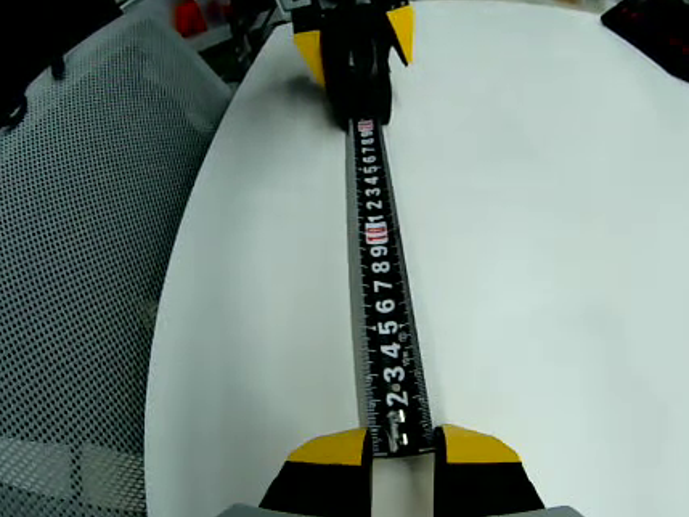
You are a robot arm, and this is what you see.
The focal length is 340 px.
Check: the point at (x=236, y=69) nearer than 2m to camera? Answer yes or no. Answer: yes
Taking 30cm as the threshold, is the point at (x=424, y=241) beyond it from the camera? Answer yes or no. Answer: no
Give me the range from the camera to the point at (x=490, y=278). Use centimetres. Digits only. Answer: 15
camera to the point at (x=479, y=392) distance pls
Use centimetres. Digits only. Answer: 13
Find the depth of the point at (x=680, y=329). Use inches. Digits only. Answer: 4
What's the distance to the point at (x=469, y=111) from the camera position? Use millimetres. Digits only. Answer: 229
